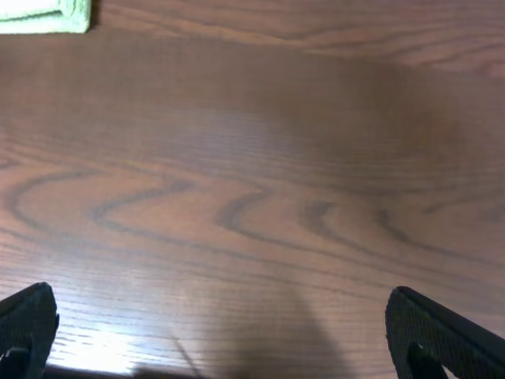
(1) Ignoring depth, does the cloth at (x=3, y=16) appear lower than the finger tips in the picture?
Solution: No
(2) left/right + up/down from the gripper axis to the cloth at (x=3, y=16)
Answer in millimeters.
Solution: Left by 246 mm, then up by 89 mm
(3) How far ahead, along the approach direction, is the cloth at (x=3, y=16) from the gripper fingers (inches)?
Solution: 14.2 in
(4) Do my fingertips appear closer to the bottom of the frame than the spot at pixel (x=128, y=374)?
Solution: No
